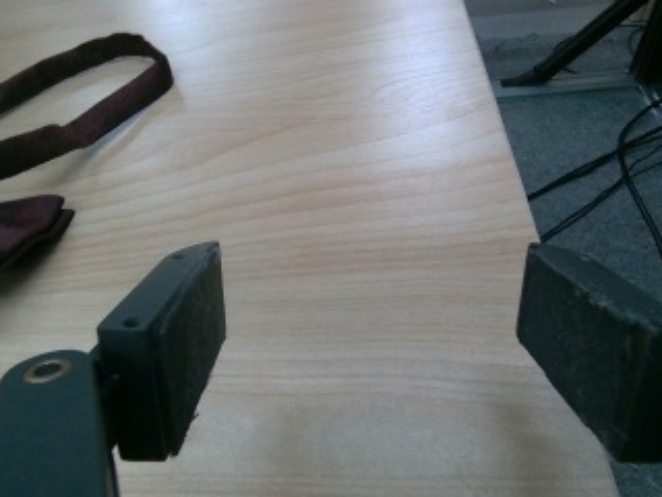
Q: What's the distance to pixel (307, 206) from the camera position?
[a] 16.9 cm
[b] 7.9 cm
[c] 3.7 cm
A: a
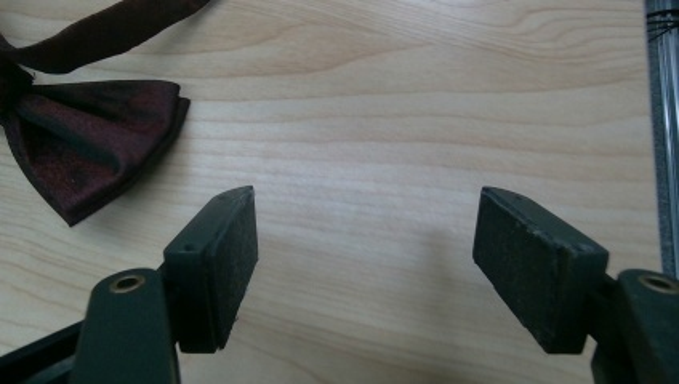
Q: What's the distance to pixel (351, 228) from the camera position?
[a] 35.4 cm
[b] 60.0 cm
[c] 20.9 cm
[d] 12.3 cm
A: d
